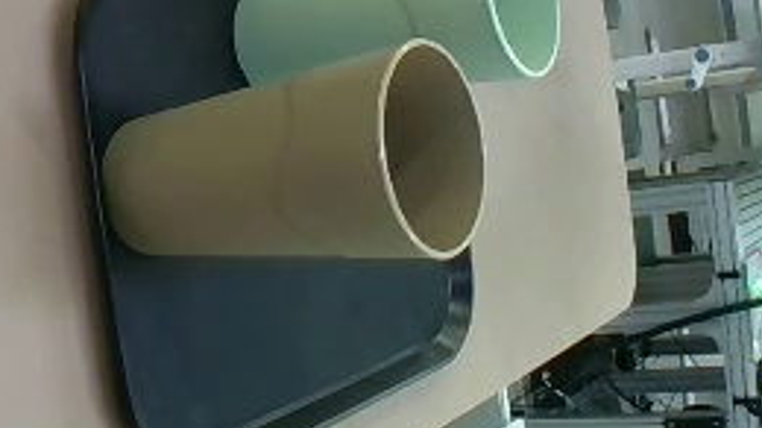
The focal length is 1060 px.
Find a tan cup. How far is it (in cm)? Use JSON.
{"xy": [350, 156], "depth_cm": 38.7}
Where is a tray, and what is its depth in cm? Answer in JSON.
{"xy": [238, 353], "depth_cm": 54.8}
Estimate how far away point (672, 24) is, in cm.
437.6
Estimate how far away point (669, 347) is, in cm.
270.4
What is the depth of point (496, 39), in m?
0.481
